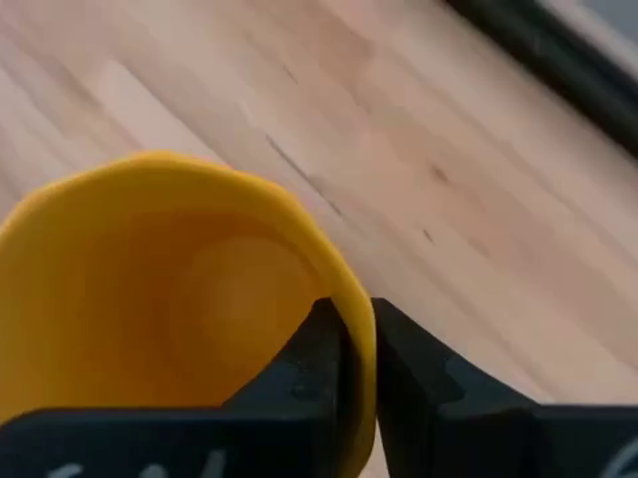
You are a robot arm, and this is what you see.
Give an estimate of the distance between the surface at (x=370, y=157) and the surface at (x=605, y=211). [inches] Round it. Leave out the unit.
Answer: 4
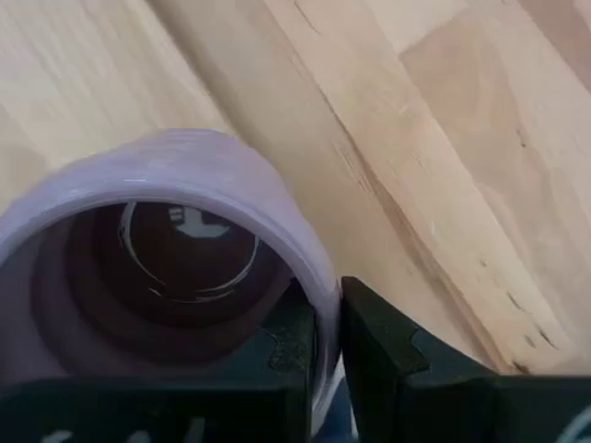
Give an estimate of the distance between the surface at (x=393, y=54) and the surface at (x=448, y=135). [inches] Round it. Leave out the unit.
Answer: 2
